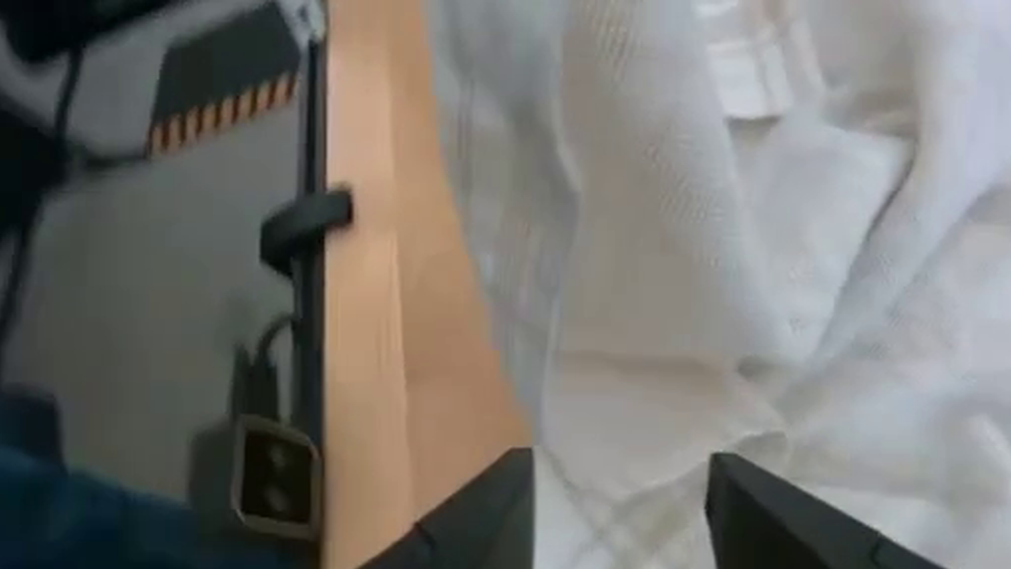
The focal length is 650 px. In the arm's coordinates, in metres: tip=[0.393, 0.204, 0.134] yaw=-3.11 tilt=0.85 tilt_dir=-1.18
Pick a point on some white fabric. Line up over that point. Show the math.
White fabric: pixel (856, 285)
Where the gripper would land: (740, 561)
Error right in the image ≈ 0.053 m
Error up in the image ≈ 0.094 m
Image right, in the arm's axes = (cos(yaw), sin(yaw)) = (cos(-3.11), sin(-3.11)) = (-1.000, -0.032)
Image up, in the arm's axes = (-sin(yaw), cos(yaw)) = (0.032, -1.000)
Move = error right × image right + error up × image up = 0.053 × (-1.000, -0.032) + 0.094 × (0.032, -1.000) = (-0.050, -0.096) m
Target = tip + move = (0.393, 0.204) + (-0.050, -0.096) = (0.343, 0.108) m
Distance to move = √((-0.050)² + (-0.096)²) = 0.108 m
Already lined up (within 0.02 m)? 0.108 ≥ 0.02, so no
